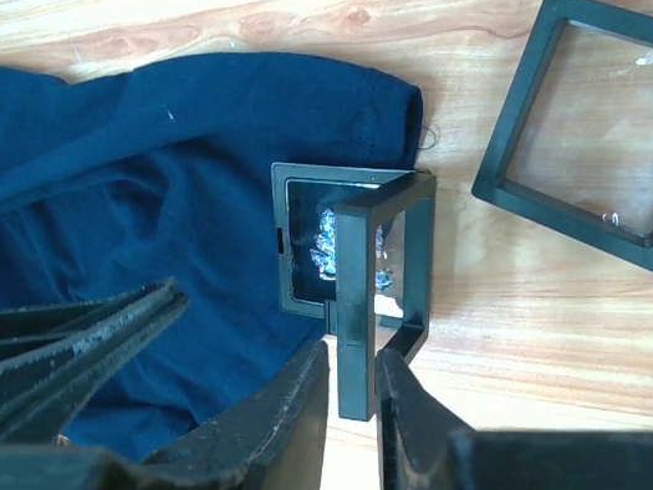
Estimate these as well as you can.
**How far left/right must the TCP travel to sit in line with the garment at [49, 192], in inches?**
From here, 7.1 in left.

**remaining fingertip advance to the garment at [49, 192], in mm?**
Around 154 mm forward.

